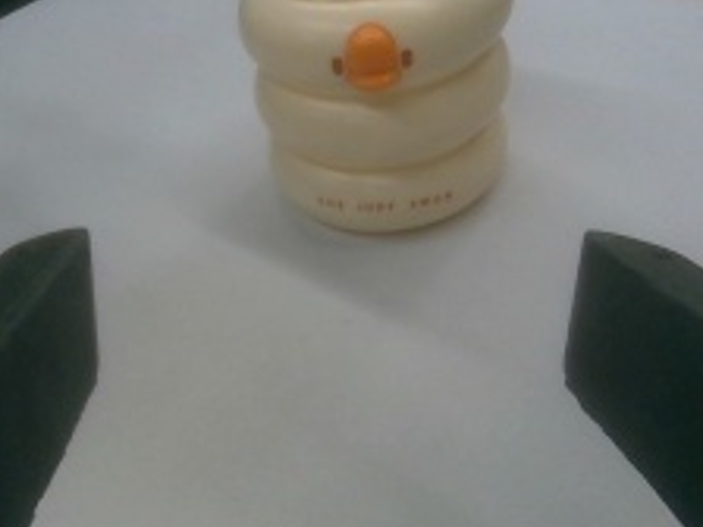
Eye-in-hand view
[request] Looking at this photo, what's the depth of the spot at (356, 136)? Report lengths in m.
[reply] ~0.249 m
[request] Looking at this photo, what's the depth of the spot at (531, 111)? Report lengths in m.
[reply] ~0.344 m
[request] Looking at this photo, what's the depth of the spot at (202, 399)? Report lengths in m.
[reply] ~0.237 m
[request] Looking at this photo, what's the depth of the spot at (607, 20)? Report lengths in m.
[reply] ~0.403 m
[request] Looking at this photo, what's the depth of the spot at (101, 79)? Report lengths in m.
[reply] ~0.422 m
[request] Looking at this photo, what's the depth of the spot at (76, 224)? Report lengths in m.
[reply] ~0.315 m
